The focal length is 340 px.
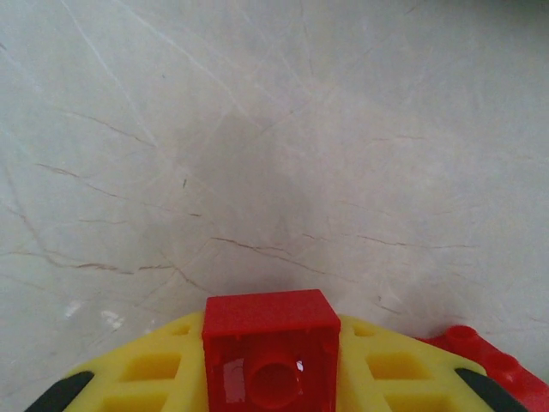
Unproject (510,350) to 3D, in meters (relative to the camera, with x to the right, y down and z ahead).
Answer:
(0.089, 0.053, 0.123)

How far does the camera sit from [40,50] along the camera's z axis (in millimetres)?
89

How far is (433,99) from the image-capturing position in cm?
10.5

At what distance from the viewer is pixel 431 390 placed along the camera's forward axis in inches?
2.19

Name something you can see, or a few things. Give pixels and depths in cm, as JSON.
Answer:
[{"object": "red brick", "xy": [270, 343], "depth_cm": 7.2}]

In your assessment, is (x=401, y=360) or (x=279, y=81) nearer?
(x=401, y=360)

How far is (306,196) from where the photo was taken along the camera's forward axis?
104mm

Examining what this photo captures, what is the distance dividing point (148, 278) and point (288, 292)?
4.4 centimetres

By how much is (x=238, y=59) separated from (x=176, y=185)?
4.1 centimetres

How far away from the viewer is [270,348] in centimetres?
7.1

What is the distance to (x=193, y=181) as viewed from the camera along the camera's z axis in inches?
3.91

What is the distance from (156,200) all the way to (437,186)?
0.089 metres

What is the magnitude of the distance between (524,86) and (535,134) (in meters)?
0.016

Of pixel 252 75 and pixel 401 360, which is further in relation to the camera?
pixel 252 75

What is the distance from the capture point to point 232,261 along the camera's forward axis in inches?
4.12

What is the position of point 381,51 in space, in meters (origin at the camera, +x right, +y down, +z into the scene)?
(0.034, -0.047, 0.101)

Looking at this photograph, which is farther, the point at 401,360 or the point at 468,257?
the point at 468,257

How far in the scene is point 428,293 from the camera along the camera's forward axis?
4.54 inches
